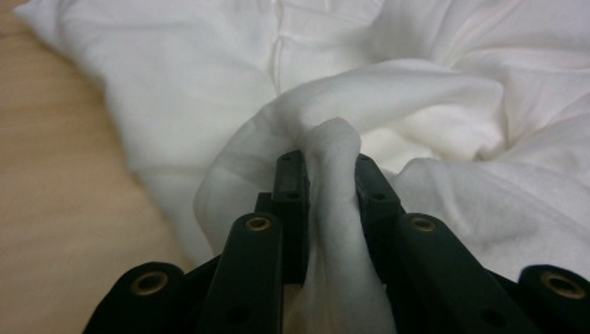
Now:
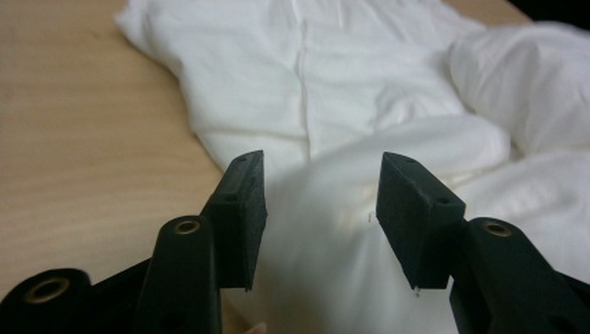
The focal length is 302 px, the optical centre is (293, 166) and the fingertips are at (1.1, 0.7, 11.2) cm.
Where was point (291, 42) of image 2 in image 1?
[264, 31]
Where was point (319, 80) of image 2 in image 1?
[300, 82]
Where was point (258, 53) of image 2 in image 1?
[219, 52]
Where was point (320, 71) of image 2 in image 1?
[302, 71]
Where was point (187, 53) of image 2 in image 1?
[113, 62]
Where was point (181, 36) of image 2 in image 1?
[106, 36]
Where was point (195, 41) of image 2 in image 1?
[127, 42]
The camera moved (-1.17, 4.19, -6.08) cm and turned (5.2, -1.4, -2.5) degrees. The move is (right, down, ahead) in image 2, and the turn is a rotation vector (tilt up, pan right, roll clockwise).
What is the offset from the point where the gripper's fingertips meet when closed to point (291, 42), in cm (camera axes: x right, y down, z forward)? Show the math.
Same point in image 1: (264, 31)
Lens distortion: small
With the camera's turn undone = (264, 31) rotated by (-5.2, 1.4, 2.5) degrees = (277, 62)
Shift in y = 62 - 42 = 20 px
Pixels from centre = 62 - 166 = -104 px
Depth = (focal length · move down - pixels from centre · move ahead) / shift = (302 · 4.19 - (-104) · (-6.08)) / 20 = (1265.38 - 632.32) / 20 = 633.06 / 20 = 31.7 cm
Right of the camera = (x - centre x) · depth / focal length = (291 - 293) · 31.7 / 302 = -0.2 cm
Down from the camera = (y - centre y) · depth / focal length = (42 - 166) · 31.7 / 302 = -13.0 cm
Offset = (right, down, depth) - fingertips = (-0.2, -13.0, 31.7) - (1.1, 0.7, 11.2) = (-1.3, -13.7, 20.5) cm
If I closed now, would that point be between the fingertips? no
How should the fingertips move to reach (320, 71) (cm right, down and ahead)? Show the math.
Same point in image 1: (302, 71)
Lens distortion: small
With the camera's turn undone = (302, 71) rotated by (-5.2, 1.4, 2.5) degrees = (313, 101)
Shift in y = 101 - 71 = 30 px
Pixels from centre = 101 - 166 = -65 px
Depth = (focal length · move down - pixels from centre · move ahead) / shift = (302 · 4.19 - (-65) · (-6.08)) / 30 = (1265.38 - 395.2) / 30 = 870.18 / 30 = 29.0 cm
Right of the camera = (x - centre x) · depth / focal length = (320 - 293) · 29.0 / 302 = 2.6 cm
Down from the camera = (y - centre y) · depth / focal length = (71 - 166) · 29.0 / 302 = -9.1 cm
Offset = (right, down, depth) - fingertips = (2.6, -9.1, 29.0) - (1.1, 0.7, 11.2) = (1.5, -9.8, 17.8) cm
If I closed now, would that point be between the fingertips? no
